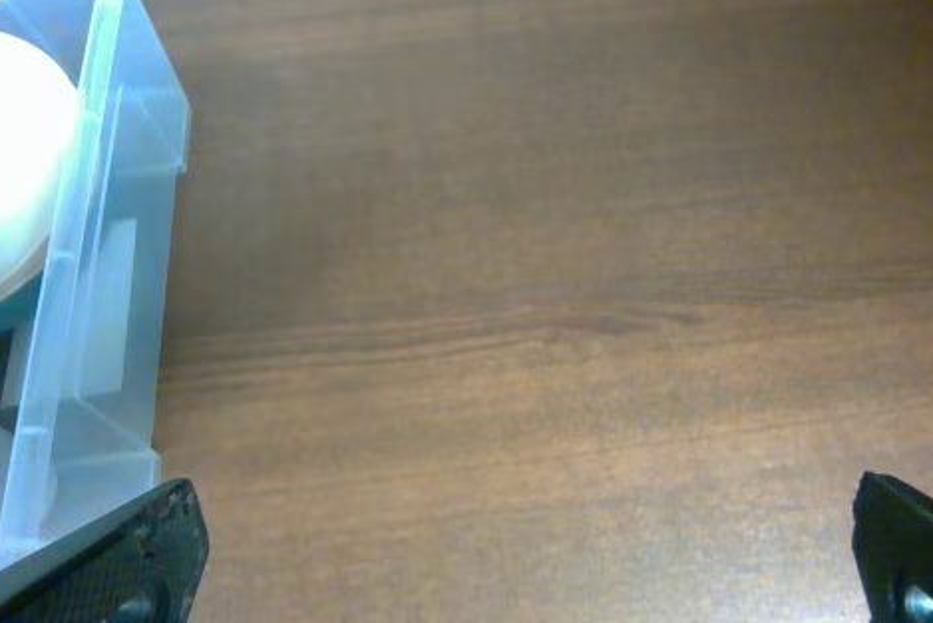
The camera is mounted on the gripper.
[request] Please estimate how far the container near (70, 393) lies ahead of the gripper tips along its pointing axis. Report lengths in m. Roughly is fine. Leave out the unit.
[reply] 0.17
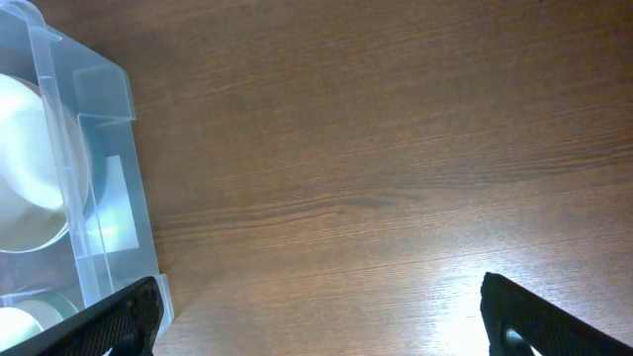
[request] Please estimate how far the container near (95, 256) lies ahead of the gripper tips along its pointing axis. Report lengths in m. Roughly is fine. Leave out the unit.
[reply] 0.17
